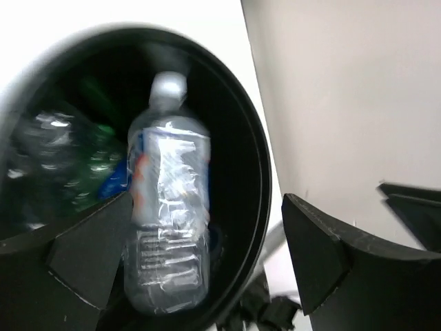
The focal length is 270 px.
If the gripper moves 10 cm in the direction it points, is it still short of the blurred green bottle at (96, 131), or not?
Yes

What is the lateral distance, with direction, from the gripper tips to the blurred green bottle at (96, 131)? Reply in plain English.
The arm's lateral step to align the jaws with the blurred green bottle at (96, 131) is 12.8 cm to the left.

